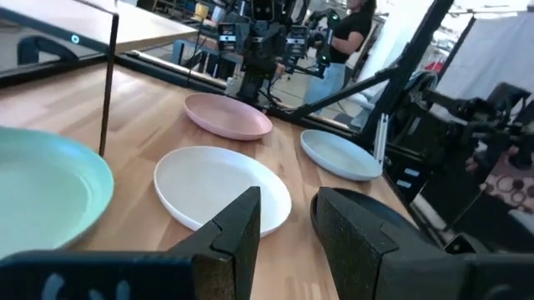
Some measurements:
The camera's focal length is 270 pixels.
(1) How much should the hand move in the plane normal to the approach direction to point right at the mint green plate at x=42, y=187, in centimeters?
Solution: 25.0 cm left; 7.6 cm down
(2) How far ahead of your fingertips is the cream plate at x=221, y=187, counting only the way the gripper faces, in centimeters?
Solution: 25.2 cm
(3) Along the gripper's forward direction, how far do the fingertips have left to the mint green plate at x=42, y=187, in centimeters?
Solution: 15.5 cm
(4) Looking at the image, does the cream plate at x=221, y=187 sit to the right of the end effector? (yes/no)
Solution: no
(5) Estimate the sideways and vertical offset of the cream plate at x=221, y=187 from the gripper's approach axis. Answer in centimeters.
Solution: 7.9 cm left; 12.6 cm down
